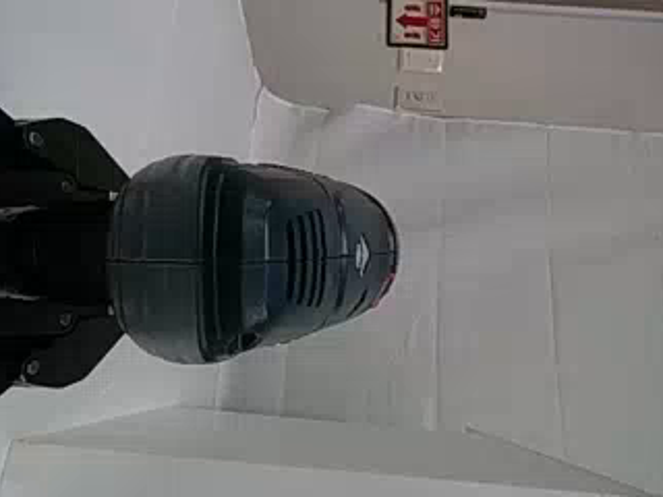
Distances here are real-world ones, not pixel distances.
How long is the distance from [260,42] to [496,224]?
0.798 m

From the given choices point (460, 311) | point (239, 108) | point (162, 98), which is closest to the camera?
point (162, 98)

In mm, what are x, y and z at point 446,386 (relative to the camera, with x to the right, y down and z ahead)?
(214, 257, 836)

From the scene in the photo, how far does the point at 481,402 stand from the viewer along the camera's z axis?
830 millimetres

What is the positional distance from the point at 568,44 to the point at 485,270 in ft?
2.606

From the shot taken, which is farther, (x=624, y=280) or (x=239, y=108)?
(x=624, y=280)

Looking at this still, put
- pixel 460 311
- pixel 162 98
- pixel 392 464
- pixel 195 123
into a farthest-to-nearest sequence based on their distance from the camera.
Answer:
pixel 460 311
pixel 195 123
pixel 162 98
pixel 392 464

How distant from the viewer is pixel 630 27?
4.222ft

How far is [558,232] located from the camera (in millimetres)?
934

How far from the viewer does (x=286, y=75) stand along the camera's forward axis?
1197 millimetres

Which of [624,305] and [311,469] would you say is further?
[624,305]

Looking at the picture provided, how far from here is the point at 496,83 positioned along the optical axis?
3.998 ft

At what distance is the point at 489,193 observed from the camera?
0.956 meters

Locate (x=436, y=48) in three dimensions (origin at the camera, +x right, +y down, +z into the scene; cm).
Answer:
(28.9, -55.4, 124.7)

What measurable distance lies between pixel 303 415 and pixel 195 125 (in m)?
0.534

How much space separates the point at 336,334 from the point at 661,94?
111.9 cm

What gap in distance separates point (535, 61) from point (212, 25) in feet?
3.217

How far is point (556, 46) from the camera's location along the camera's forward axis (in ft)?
4.131

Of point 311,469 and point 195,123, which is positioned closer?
point 311,469

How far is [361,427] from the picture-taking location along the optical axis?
0.512m

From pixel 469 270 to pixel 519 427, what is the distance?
11.95 inches

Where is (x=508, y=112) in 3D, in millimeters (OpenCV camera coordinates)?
(467, -359, 1193)

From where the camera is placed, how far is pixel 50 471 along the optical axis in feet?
0.869
